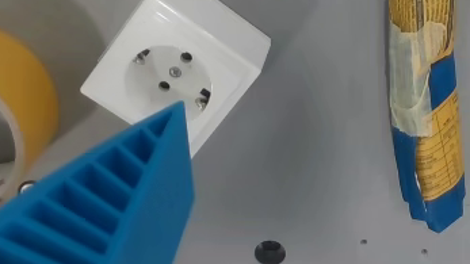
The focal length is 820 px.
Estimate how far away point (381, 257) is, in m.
0.481
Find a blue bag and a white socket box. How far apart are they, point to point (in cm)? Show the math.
Blue bag: pixel (424, 80), depth ≈ 39.7 cm
White socket box: pixel (178, 62), depth ≈ 39.0 cm
Difference across the image ≈ 11.9 cm
Depth difference = 39.7 − 39.0 = 0.7 cm
Distance = √(difference across the image² + depth difference²) = √(11.9² + 0.7²) = 11.9 cm
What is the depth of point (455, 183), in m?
0.431
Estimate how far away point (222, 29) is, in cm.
38.7
